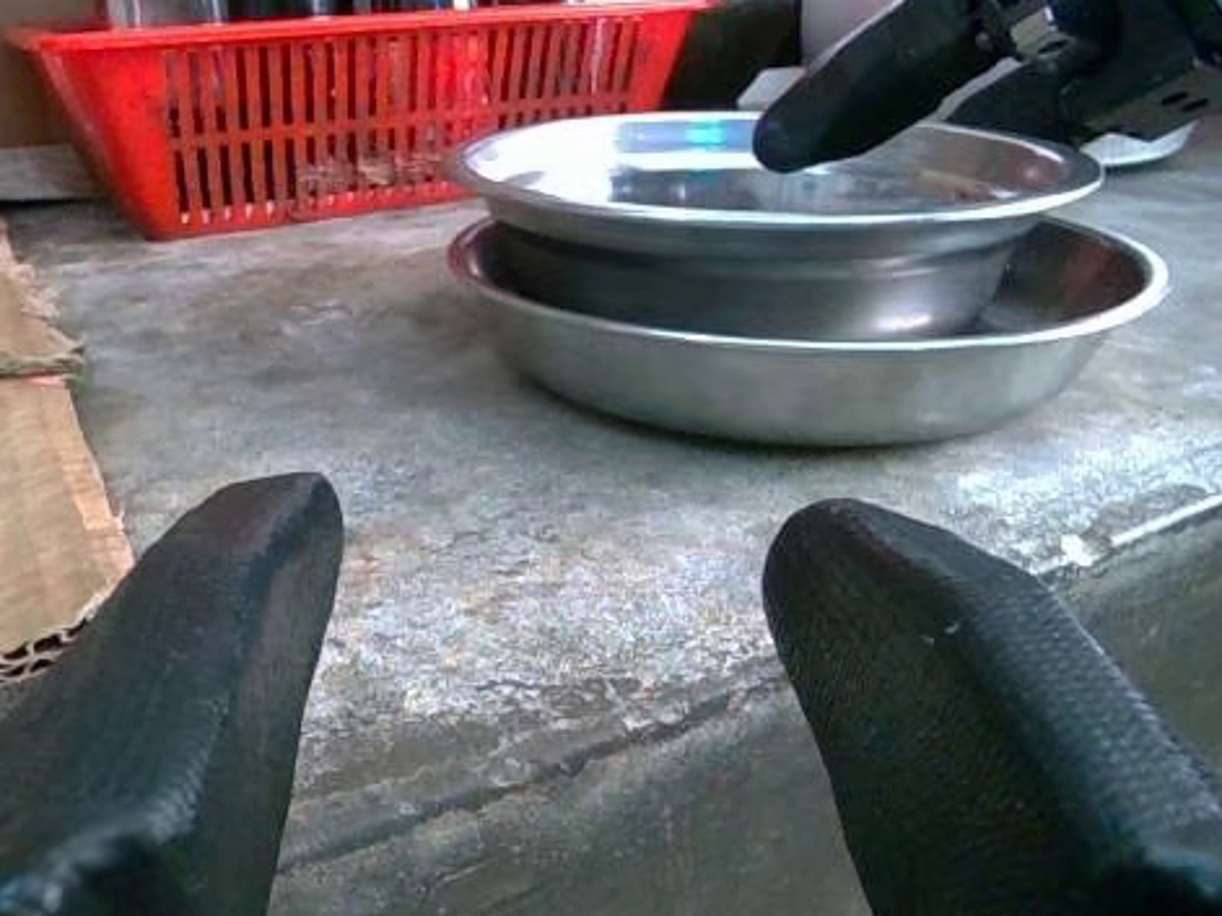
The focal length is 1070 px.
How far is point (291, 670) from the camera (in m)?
0.085
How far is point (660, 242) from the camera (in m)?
0.214
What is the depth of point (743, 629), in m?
0.167
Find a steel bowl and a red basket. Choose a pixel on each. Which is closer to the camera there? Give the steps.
Steel bowl: at (1080, 281), depth: about 24.6 cm
Red basket: at (278, 120), depth: about 43.1 cm
Compare the depths: 24.6 < 43.1
Answer: steel bowl
